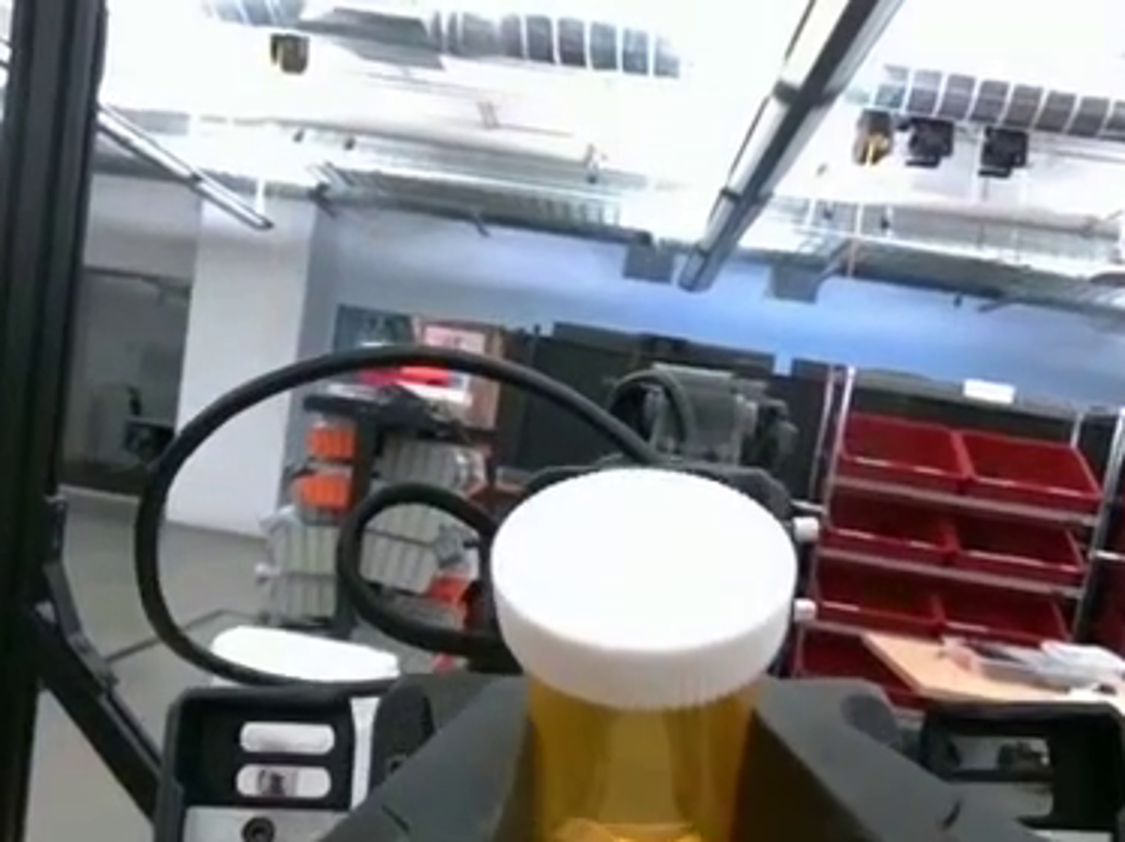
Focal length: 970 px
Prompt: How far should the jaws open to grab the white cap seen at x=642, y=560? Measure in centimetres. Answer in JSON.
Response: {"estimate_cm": 2.5}

